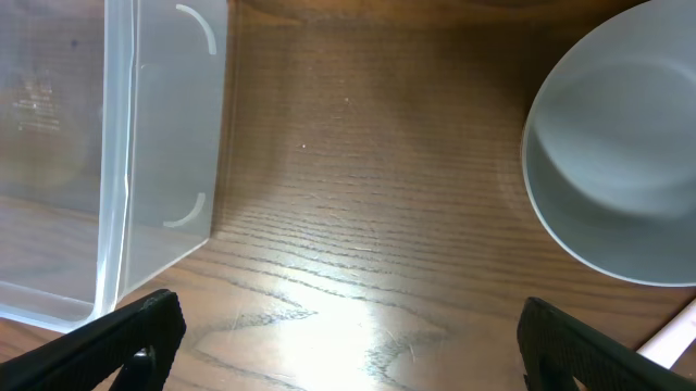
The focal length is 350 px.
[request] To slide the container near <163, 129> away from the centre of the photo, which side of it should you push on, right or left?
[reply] right
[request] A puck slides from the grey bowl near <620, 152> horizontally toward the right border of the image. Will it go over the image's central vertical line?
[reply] no
